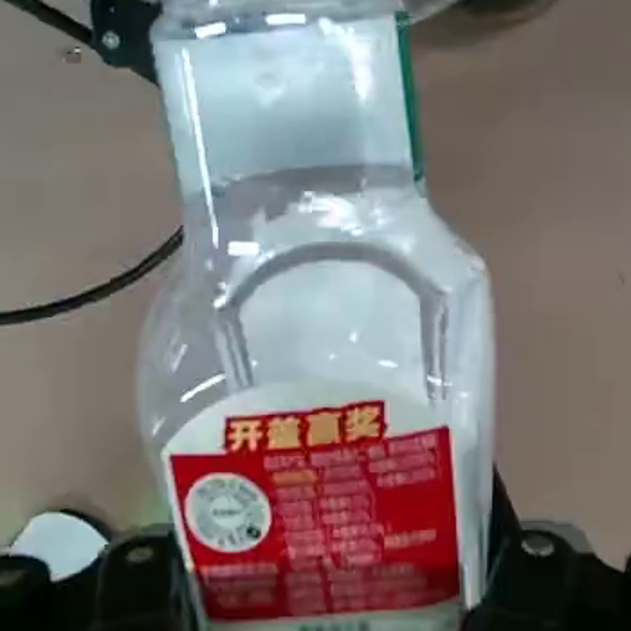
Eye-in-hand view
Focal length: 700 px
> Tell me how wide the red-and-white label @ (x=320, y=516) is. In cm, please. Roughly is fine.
4
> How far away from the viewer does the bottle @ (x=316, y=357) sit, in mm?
101
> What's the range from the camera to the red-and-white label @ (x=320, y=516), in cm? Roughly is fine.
10
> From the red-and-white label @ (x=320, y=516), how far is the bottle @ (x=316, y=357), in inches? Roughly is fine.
1
